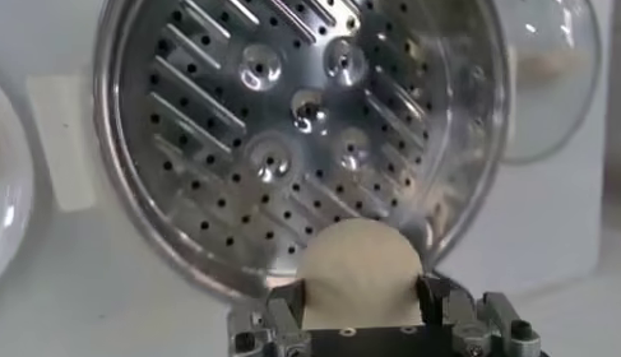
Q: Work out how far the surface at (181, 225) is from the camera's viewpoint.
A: 0.333 meters.
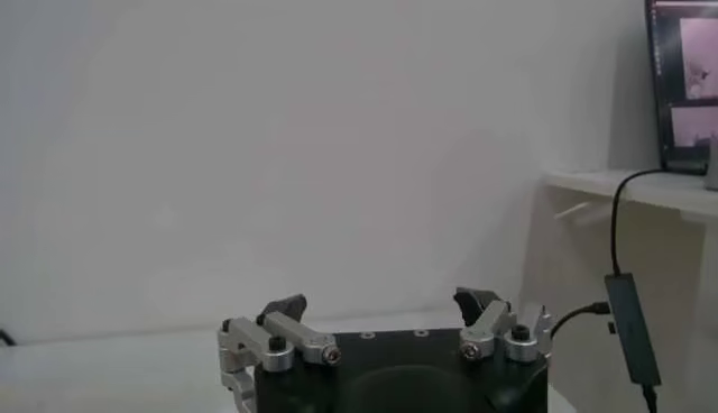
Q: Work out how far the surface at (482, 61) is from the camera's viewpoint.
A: 0.575 meters.
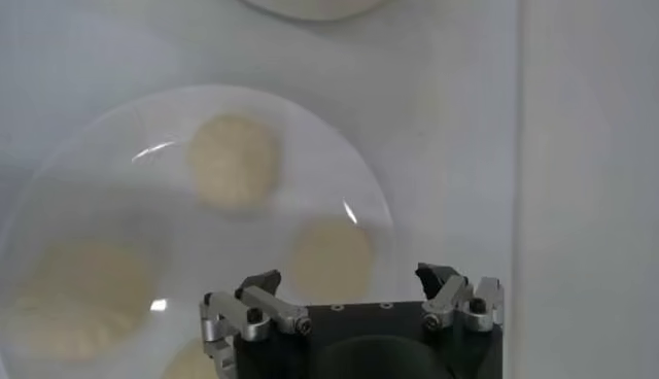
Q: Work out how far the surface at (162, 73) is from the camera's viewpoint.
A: 0.303 meters.
